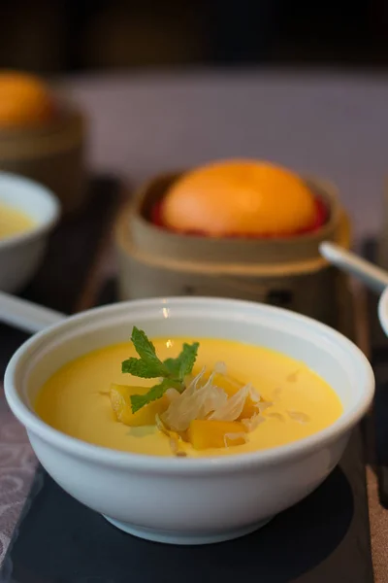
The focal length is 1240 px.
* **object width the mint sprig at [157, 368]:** 2.4 cm.
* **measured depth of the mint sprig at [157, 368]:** 41.2 cm.
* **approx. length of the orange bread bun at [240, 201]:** 6.5 cm.
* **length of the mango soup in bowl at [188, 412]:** 11.4 cm.
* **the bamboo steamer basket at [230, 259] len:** 9.5 cm.
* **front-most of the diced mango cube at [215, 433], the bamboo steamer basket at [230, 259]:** The diced mango cube.
